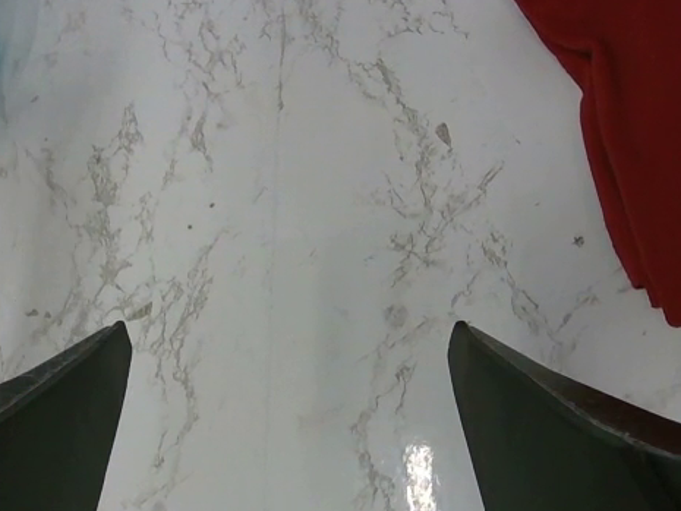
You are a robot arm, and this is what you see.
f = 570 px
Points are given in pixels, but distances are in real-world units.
The distance of the point at (x=98, y=84) from the point at (x=542, y=249) is about 41.1 centimetres.
In camera coordinates, the point at (x=443, y=410) has a depth of 28.5 centimetres.
As the crow flies, the point at (x=43, y=280) to the point at (x=444, y=125) is 34.8 centimetres.
